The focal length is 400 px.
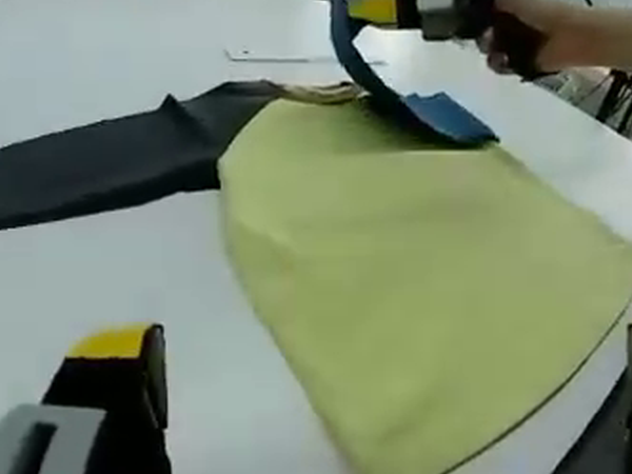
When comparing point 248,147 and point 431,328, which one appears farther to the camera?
point 248,147

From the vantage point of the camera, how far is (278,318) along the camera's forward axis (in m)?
0.22

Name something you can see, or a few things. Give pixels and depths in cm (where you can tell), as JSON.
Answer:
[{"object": "blue sleeve", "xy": [421, 103]}, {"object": "dark sleeve", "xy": [50, 176], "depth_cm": 26.0}]

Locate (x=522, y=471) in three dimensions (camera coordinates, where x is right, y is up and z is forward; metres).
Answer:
(0.094, -0.125, 0.159)

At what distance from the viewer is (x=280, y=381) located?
191mm

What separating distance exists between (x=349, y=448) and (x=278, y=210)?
171mm

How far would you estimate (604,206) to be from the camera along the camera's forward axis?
0.39 meters

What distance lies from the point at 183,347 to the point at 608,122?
122.6 cm

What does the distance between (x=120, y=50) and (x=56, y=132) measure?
0.24 meters

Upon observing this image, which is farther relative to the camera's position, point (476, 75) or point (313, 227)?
point (476, 75)

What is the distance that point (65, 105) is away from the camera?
341 mm

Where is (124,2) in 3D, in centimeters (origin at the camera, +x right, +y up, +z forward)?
(-44.5, 47.0, 69.4)

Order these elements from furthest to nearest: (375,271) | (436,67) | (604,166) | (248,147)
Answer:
(436,67)
(604,166)
(248,147)
(375,271)

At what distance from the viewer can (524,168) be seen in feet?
1.36

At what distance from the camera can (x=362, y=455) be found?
16.4 cm

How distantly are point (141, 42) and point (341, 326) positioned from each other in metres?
0.52

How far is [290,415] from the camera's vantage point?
17.7 cm

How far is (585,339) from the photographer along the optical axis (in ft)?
0.75
